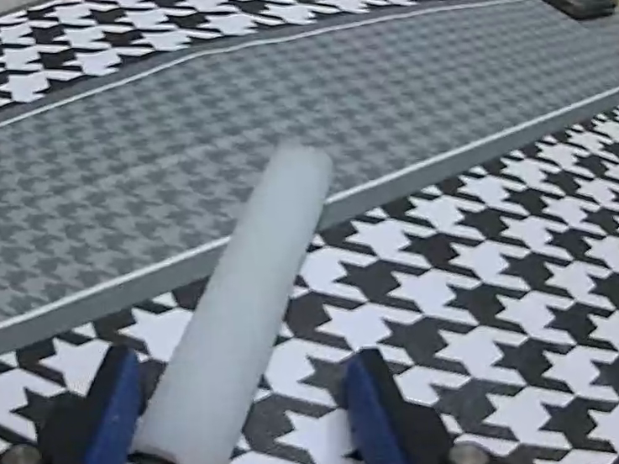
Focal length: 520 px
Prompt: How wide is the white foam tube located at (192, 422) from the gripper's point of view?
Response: Around 22 millimeters.

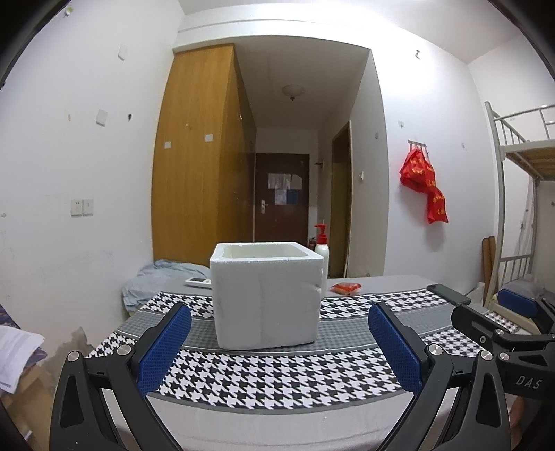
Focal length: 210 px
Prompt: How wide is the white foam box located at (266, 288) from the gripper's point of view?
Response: Around 171 millimeters.

